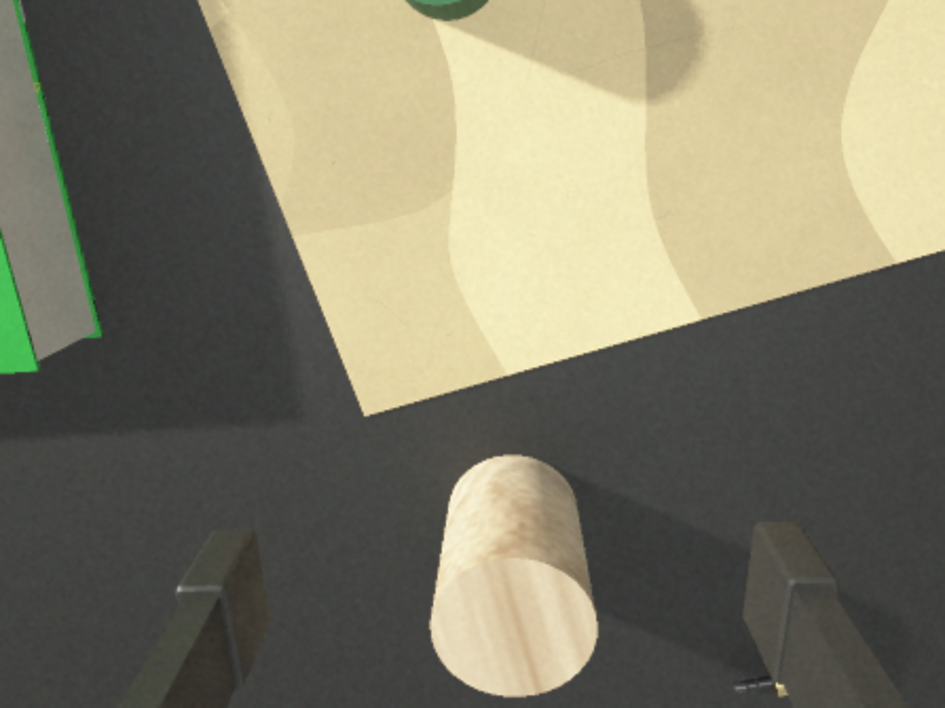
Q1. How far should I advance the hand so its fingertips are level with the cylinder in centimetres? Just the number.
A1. 4.4

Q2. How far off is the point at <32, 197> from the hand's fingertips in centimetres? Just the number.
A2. 16.9

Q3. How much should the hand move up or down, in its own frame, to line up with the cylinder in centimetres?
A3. down by 4.0

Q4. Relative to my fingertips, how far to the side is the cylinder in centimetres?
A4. right by 0.3

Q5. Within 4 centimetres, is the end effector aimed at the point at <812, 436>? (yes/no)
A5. no

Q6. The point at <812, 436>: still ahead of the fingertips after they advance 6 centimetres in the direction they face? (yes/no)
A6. yes

